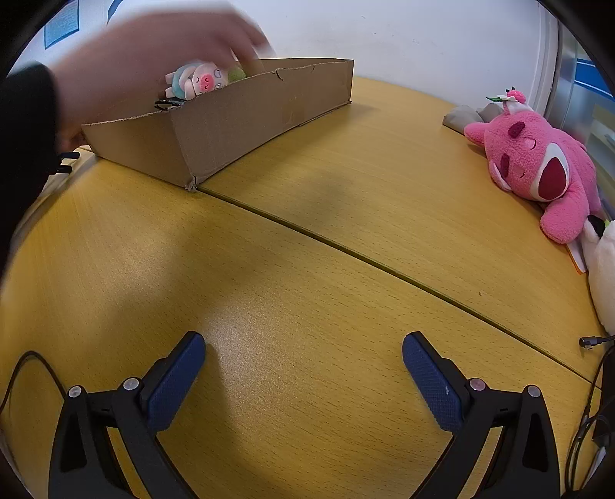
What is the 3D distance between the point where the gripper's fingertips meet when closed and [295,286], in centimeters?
2.6

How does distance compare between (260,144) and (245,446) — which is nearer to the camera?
(245,446)

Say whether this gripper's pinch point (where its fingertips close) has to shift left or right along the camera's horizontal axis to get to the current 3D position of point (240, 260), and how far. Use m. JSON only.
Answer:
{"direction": "left", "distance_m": 0.041}

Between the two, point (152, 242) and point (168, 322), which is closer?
point (168, 322)

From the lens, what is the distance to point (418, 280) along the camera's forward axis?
134 millimetres

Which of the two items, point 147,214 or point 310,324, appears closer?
point 310,324

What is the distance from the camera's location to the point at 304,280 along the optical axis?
5.37 inches

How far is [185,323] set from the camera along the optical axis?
121 mm

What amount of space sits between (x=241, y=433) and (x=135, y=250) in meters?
0.154

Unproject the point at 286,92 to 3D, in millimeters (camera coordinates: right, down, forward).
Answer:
(-19, -193, 213)

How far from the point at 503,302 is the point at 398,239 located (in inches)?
3.67

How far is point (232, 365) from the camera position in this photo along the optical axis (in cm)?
10.8

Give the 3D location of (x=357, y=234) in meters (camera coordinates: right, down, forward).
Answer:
(0.037, -0.021, 0.156)

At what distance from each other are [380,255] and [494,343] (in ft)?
0.321

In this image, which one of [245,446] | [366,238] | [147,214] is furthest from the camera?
[147,214]

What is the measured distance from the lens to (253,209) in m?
0.174

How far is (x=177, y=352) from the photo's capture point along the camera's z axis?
0.085m

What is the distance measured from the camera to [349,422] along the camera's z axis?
9.0 cm

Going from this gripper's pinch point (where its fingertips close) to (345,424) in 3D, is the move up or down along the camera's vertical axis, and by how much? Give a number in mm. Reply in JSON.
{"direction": "down", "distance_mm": 37}

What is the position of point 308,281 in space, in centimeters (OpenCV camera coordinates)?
(0.3, 0.9, 13.6)

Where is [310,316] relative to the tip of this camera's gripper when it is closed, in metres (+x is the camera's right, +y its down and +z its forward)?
(0.003, -0.010, -0.006)

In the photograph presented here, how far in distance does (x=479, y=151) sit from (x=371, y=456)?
413mm

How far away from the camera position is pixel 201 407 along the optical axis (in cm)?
9.4

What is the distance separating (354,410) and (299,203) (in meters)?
0.143

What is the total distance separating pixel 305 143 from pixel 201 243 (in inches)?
6.42

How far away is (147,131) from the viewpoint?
15.2cm

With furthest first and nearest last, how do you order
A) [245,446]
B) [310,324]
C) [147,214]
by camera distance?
1. [147,214]
2. [310,324]
3. [245,446]
